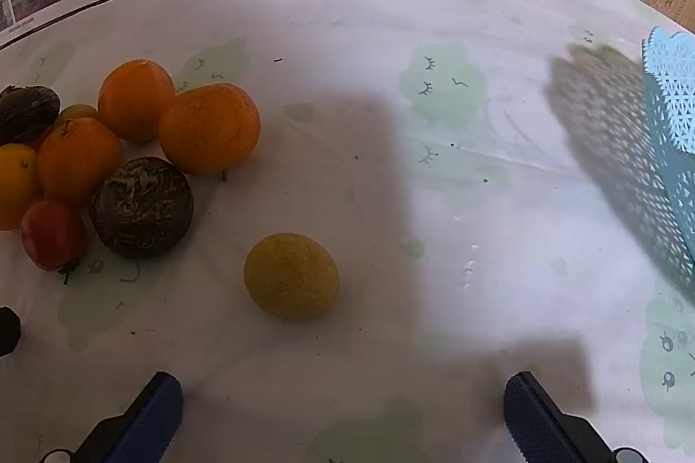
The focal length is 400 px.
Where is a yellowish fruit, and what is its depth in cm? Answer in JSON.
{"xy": [292, 279], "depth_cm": 11.0}
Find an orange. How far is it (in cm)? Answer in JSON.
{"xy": [210, 128], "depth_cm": 12.5}
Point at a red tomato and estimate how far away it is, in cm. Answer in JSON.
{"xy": [53, 235], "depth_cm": 11.5}
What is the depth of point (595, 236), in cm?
13.5
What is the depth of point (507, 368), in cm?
11.3
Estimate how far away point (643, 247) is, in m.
0.133
